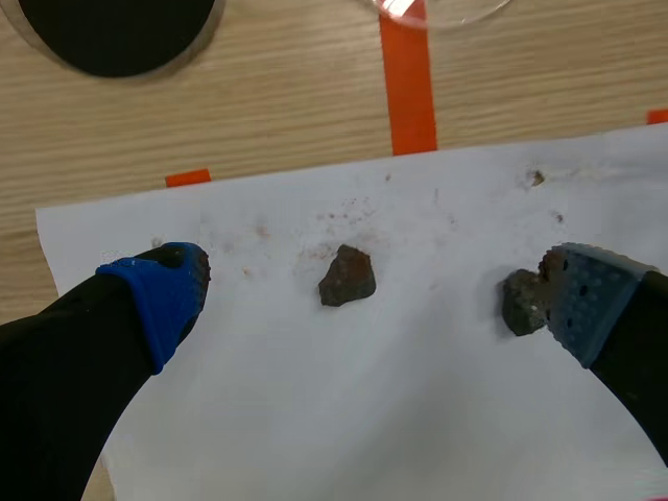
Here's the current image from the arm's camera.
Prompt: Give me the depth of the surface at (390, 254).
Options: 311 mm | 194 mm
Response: 194 mm

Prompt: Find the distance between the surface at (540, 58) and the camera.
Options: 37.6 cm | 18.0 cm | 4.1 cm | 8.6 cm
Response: 18.0 cm

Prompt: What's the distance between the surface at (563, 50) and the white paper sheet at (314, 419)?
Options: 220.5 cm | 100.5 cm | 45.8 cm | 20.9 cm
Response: 20.9 cm

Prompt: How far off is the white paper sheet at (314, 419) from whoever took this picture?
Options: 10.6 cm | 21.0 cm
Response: 21.0 cm

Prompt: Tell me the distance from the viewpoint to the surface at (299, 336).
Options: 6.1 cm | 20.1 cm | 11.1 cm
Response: 20.1 cm

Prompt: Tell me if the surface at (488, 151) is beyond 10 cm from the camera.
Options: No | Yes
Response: Yes

